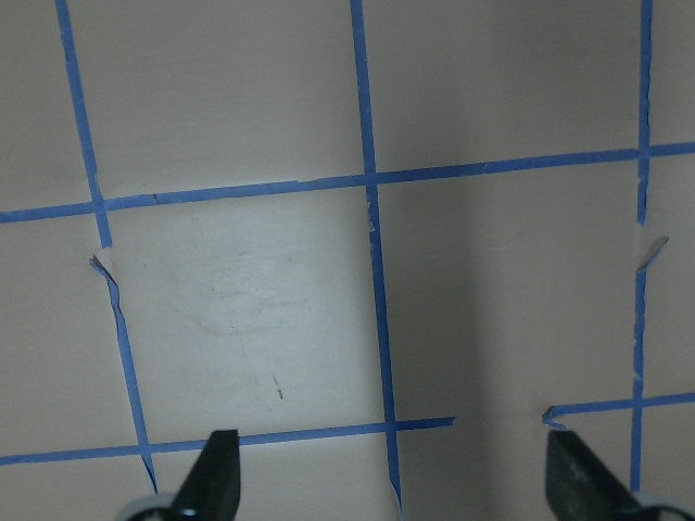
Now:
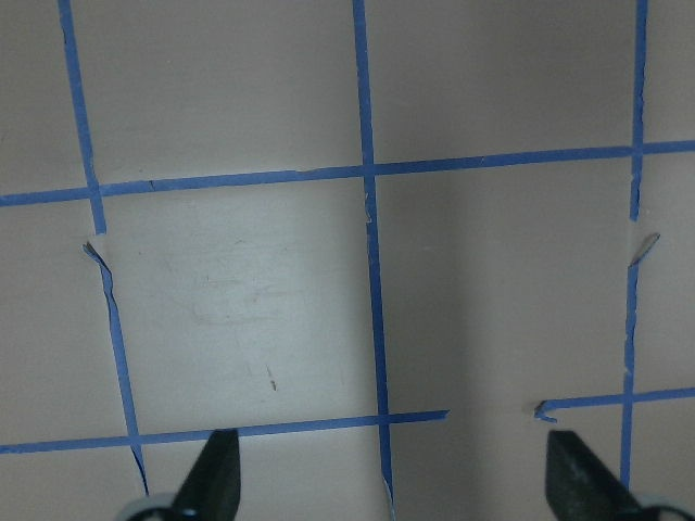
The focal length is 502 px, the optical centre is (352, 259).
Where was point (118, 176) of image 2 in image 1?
[122, 190]
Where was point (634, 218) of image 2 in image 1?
[642, 222]
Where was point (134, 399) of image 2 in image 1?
[143, 410]
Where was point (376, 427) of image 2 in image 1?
[383, 434]
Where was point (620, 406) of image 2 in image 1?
[630, 411]
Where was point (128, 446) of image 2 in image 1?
[138, 455]
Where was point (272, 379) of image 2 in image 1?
[278, 388]
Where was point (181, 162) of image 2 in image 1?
[184, 175]
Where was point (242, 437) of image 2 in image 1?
[250, 446]
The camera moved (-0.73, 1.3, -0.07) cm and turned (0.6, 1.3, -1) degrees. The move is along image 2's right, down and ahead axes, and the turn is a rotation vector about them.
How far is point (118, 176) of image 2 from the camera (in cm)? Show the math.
Same point in image 1: (122, 190)
Lens distortion: small
Corrected for the turn = (122, 190) rotated by (-0.6, -1.3, 1) degrees = (110, 191)
Disparity in y = 191 - 176 = 15 px
Pixels from centre = 191 - 259 = -68 px
Depth = (focal length * move down - pixels from centre * move ahead) / disparity = (502 * 1.3 - (-68) * (-0.07)) / 15 = (652.6 - 4.76) / 15 = 647.84 / 15 = 43.2 cm
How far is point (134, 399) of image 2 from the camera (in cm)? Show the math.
Same point in image 1: (143, 410)
Lens distortion: small
Corrected for the turn = (143, 410) rotated by (-0.6, -1.3, 1) degrees = (126, 413)
Disparity in y = 413 - 399 = 14 px
Pixels from centre = 413 - 259 = 154 px
Depth = (focal length * move down - pixels from centre * move ahead) / disparity = (502 * 1.3 - 154 * (-0.07)) / 14 = (652.6 - (-10.78)) / 14 = 663.38 / 14 = 47.4 cm
